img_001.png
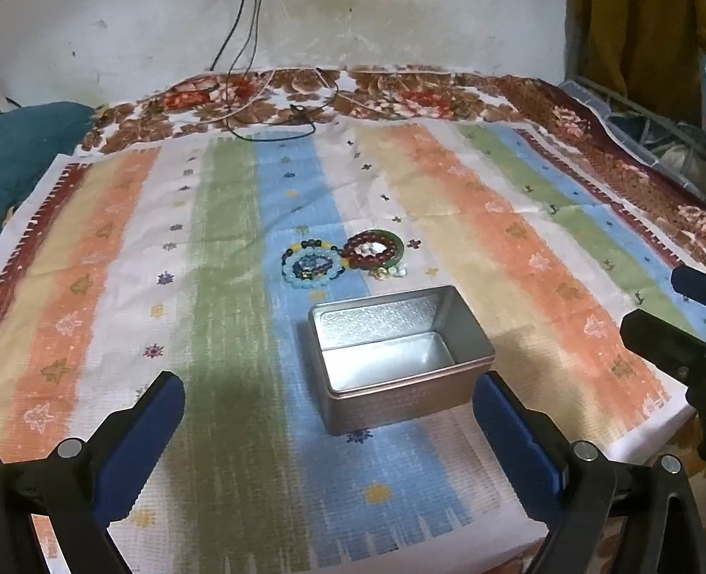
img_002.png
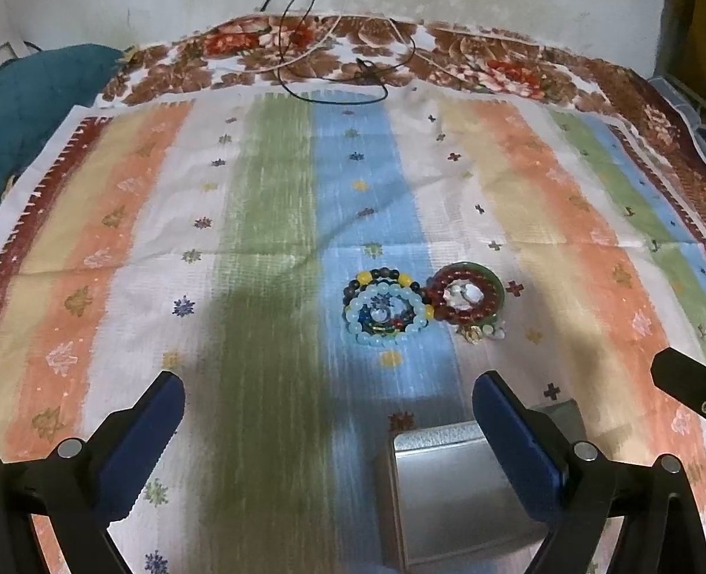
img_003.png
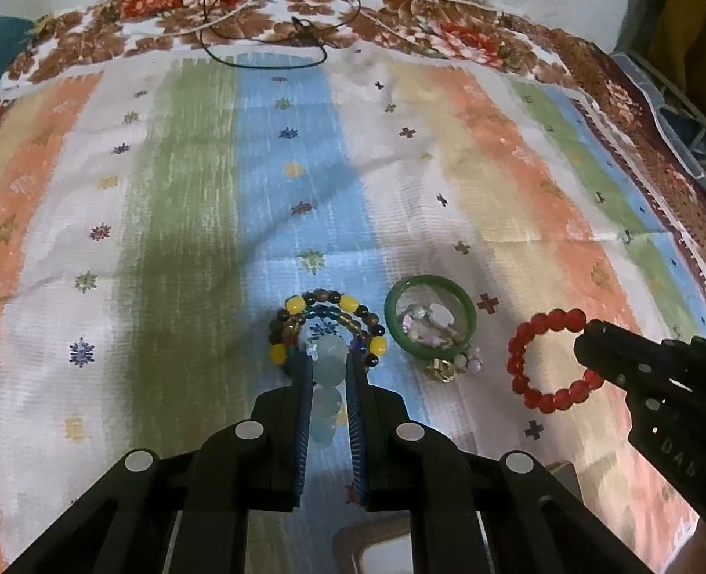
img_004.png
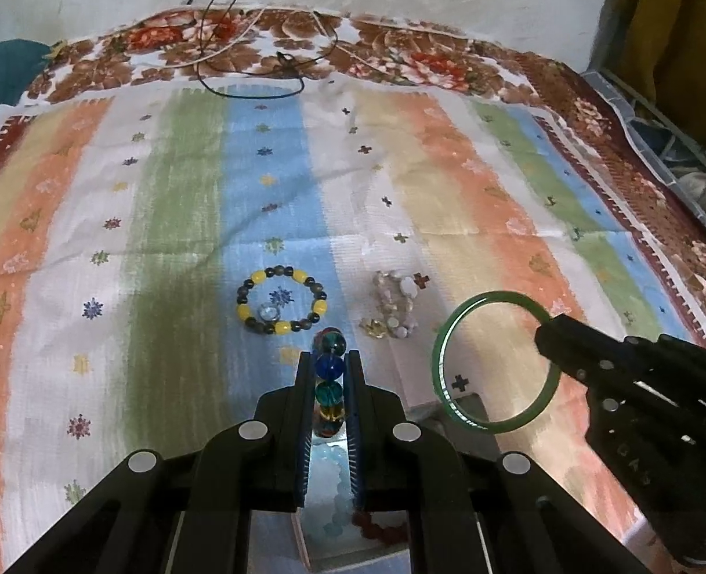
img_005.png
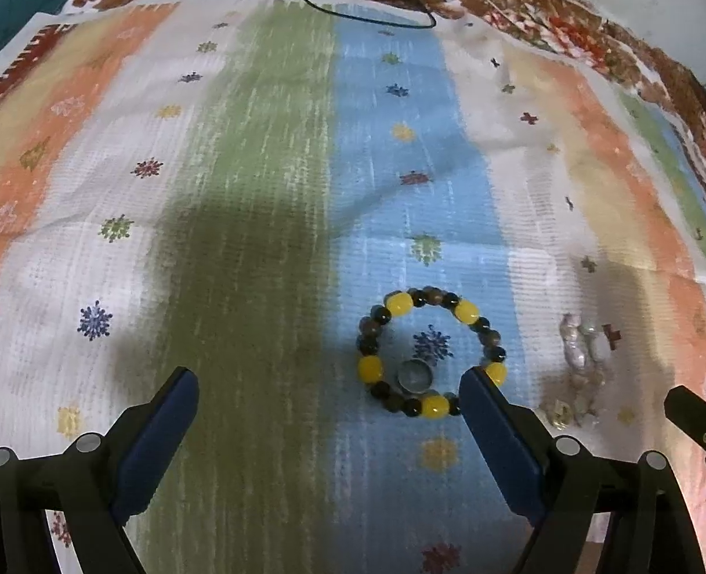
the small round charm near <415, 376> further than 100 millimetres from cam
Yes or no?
Yes
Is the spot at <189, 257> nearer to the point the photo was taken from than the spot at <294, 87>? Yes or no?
Yes
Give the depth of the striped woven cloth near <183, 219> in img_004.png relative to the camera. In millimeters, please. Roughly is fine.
358 millimetres
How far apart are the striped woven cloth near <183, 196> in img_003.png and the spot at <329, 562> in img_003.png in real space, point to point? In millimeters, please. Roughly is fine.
317 millimetres
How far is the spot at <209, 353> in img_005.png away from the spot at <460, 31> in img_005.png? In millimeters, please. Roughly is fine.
503 millimetres
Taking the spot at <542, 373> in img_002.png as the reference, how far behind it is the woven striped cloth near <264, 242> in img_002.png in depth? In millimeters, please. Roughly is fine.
75 millimetres
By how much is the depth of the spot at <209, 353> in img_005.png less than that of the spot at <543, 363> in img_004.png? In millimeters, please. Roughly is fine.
175 millimetres
